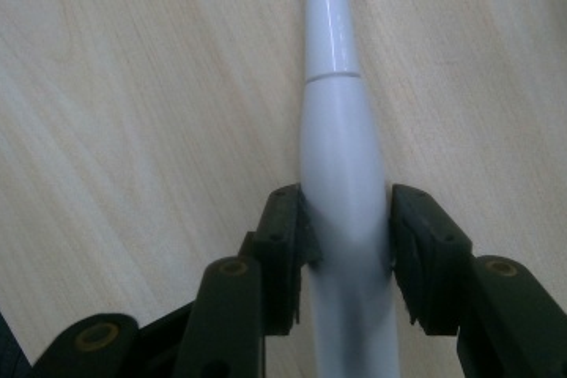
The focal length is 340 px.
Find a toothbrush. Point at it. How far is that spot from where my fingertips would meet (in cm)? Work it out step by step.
Where the fingertips would meet: at (341, 208), depth ≈ 11.2 cm
Toothbrush: at (340, 159), depth ≈ 8.4 cm
Ahead = object depth - fingertip depth = 8.4 - 11.2 = -2.8 cm
Right of the fingertips ≈ -0.2 cm
Down from the fingertips ≈ -1.4 cm
Total distance = √(ahead² + right² + down²) = √((-2.8)² + (-0.2)² + (-1.4)²) = 3.1 cm
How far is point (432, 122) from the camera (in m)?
0.112
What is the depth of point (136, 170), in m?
0.117
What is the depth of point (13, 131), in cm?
11.7
